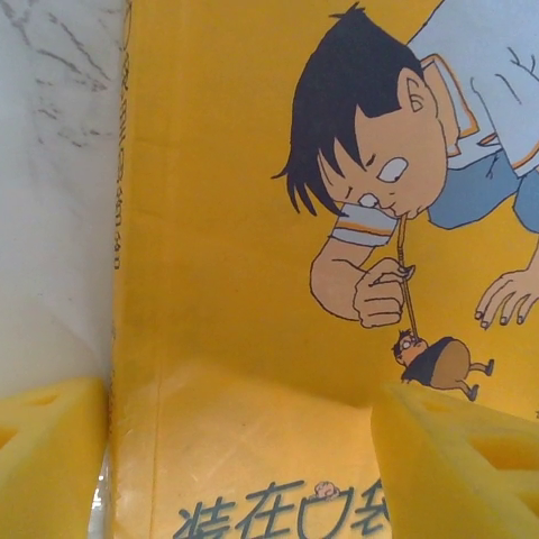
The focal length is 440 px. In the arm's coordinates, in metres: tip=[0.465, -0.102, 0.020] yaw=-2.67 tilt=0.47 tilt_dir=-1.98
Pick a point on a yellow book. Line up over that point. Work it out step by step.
Yellow book: pixel (423, 124)
Spot straight below the gripper: (240, 405)
Offset right in the picture ≈ 0.034 m
Offset up in the picture ≈ 0.059 m
Picture right, in the arm's axes = (cos(yaw), sin(yaw)) = (cos(-2.67), sin(-2.67)) = (-0.891, -0.454)
Picture up, in the arm's axes = (-sin(yaw), cos(yaw)) = (0.454, -0.891)
Move = offset right × picture right + offset up × picture up = 0.034 × (-0.891, -0.454) + 0.059 × (0.454, -0.891) = (-0.004, -0.068) m
New position = tip + move = (0.465, -0.102) + (-0.004, -0.068) = (0.461, -0.170) m
Length of the move = √((-0.004)² + (-0.068)²) = 0.068 m
Lined up before moving (within 0.02 m)? 0.068 ≥ 0.02, so no
